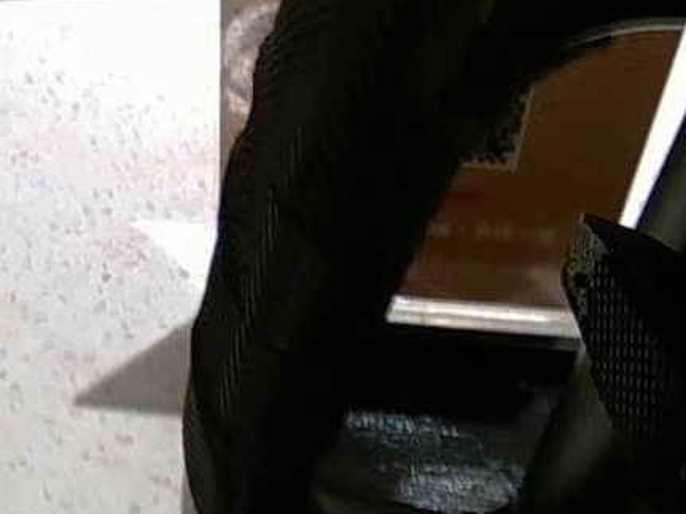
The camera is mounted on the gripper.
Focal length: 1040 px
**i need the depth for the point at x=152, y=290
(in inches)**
12.1

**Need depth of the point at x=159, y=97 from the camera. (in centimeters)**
39.0

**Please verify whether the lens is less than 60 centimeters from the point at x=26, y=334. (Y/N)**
Y

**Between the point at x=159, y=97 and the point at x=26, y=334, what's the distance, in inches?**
5.2

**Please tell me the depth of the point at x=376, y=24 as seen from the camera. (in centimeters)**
9.0

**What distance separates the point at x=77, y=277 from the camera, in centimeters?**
30.9

